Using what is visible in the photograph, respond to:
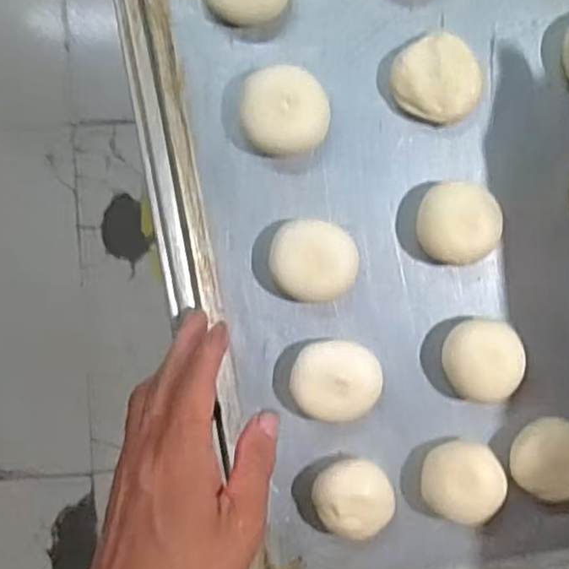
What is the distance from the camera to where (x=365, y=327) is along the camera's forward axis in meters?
0.424

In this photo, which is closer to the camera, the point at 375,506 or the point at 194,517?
the point at 194,517

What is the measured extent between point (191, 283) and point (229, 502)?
140 millimetres

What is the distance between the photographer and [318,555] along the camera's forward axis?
43.4 cm

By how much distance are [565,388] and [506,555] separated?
11.1cm

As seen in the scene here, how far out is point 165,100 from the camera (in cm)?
40.6

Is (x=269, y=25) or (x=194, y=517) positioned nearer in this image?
(x=194, y=517)

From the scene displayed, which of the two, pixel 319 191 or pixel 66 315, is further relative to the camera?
pixel 66 315

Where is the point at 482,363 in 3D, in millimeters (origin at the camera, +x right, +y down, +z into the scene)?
(118, 47, 399)

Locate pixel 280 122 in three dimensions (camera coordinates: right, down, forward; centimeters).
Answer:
(-0.2, -9.4, 38.5)

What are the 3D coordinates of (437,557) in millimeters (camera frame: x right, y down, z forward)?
(97, 171, 432)

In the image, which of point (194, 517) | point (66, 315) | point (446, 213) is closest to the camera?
point (194, 517)

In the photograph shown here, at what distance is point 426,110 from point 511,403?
0.624 ft

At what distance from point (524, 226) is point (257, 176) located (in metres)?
0.171

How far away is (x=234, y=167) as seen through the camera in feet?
1.349

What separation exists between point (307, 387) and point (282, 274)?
69 millimetres

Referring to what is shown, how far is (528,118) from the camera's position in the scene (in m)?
0.412

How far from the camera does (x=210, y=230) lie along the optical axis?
0.415 m

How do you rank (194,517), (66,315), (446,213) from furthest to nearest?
(66,315), (446,213), (194,517)

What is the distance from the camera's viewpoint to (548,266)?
1.374 feet

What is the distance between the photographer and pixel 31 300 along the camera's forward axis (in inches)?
51.97

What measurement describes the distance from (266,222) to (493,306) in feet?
0.502

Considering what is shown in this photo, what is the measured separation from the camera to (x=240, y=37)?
0.404 metres
